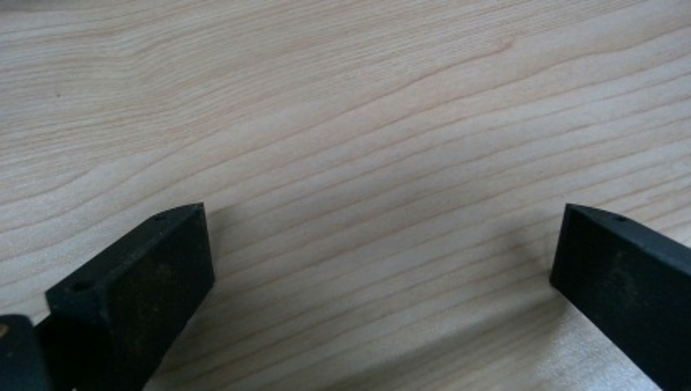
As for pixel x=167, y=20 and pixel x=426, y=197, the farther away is pixel x=167, y=20.
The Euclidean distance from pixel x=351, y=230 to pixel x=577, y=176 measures 9.2 cm.
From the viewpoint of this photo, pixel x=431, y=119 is 14.5 cm away.
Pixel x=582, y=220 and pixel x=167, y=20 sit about 17.7 cm from each other.
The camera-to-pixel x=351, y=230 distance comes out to 12.8 cm.
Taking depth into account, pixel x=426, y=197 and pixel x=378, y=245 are 2.6 cm apart.
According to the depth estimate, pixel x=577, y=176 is 13.8 cm from the camera.
